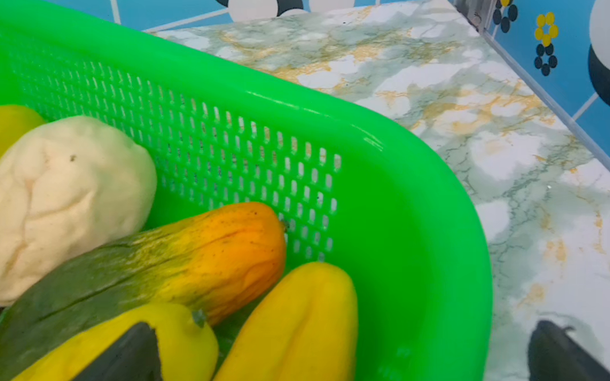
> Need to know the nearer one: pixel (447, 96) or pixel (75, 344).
pixel (75, 344)
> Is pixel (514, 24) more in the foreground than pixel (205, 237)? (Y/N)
N
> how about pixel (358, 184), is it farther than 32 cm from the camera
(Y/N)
N
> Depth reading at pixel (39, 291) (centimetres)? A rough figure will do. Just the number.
17
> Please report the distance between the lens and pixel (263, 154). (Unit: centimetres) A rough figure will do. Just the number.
18
